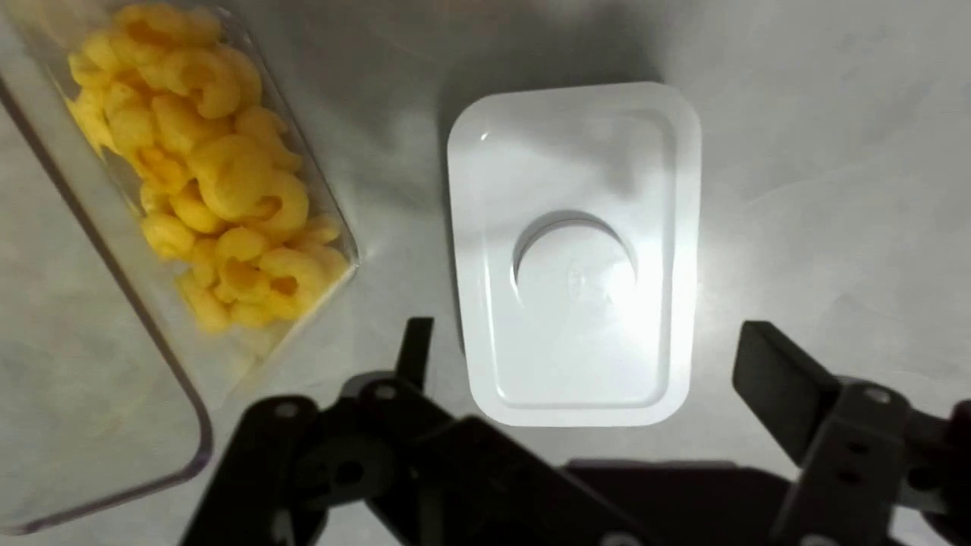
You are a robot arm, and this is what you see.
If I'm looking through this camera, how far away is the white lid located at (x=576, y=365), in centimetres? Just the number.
30.1
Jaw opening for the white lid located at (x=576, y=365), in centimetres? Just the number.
12.0
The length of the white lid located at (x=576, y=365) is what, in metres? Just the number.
0.180
